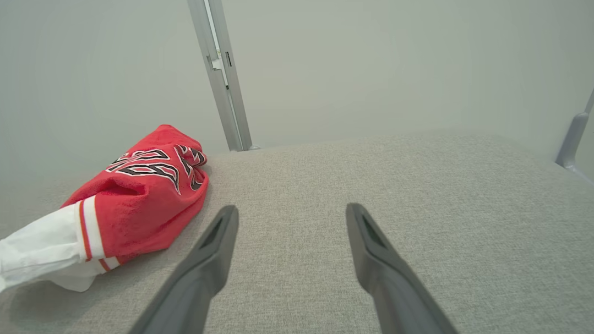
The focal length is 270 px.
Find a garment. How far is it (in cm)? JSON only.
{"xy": [123, 208], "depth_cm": 23.0}
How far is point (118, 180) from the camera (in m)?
0.239
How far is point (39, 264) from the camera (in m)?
0.208
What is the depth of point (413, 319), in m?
0.064
